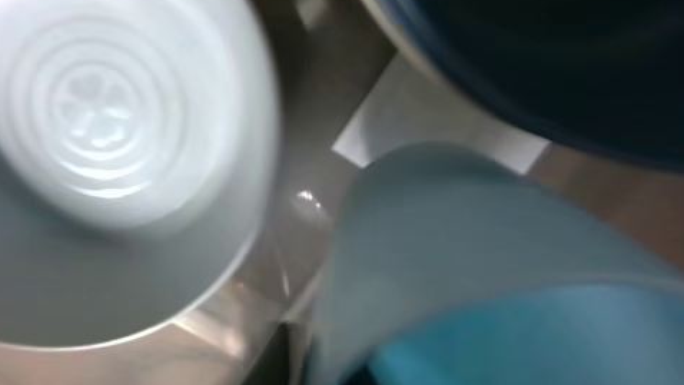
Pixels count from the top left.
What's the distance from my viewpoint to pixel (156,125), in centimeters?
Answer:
15.4 cm
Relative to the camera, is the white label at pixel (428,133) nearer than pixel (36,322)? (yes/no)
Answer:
no
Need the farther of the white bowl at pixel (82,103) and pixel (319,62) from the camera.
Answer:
pixel (319,62)
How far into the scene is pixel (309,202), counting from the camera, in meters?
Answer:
0.191 m
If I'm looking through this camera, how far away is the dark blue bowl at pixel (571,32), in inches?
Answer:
6.3 in
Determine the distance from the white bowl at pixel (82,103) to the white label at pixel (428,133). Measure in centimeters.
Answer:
12.8 cm
